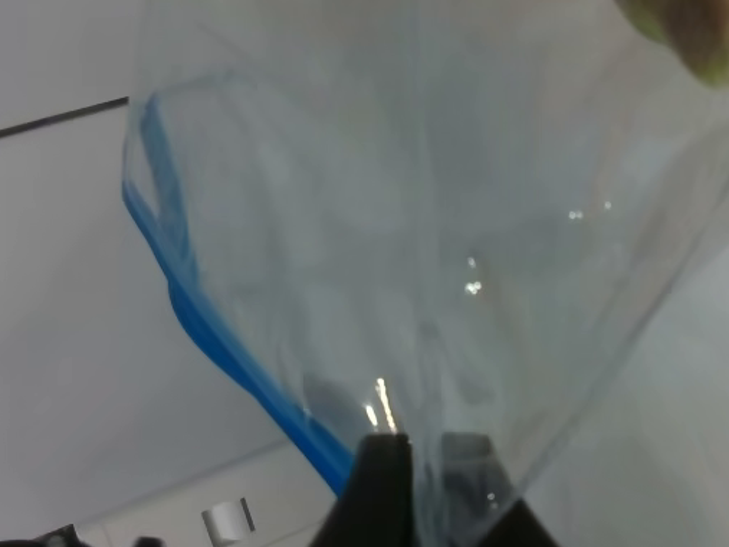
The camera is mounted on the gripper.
### how far away is the spot at pixel (723,408) from the spot at pixel (409,449)
(in cm)
Looks like 25.3 centimetres.

### Judge whether the spot at pixel (368,503) lies more than 15 centimetres away from the camera. (Y/N)
N

### Say the depth of the spot at pixel (409,449). (in cm)
That's 10.9 centimetres.

### How far away does the spot at pixel (393,504) sit from the point where this was shot? (in cm)
9.5 centimetres, roughly.

### From where this photo was taken, how far away is the spot at pixel (706,488)? (in cm)
The camera is 35.2 centimetres from the spot at pixel (706,488).

### Given the spot at pixel (629,379) and the spot at pixel (723,408), return the one farther from the camera.
My answer is the spot at pixel (629,379).

